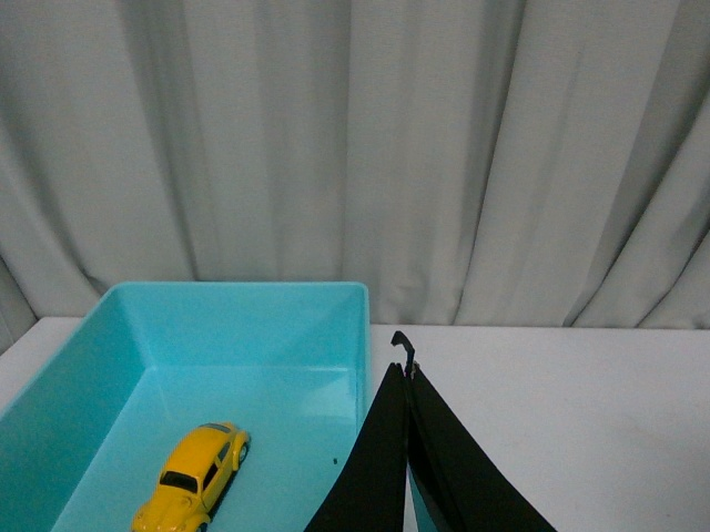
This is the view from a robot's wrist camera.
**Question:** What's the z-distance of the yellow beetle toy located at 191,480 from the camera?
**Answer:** approximately 30.9 cm

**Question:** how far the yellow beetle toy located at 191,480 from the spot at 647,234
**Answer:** approximately 46.0 cm

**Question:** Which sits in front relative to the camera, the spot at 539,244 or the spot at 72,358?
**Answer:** the spot at 72,358

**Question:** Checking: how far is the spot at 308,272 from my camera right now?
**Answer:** approximately 48.2 cm

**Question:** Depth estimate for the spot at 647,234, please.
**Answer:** approximately 43.3 cm

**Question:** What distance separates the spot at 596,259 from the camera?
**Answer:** approximately 46.5 cm

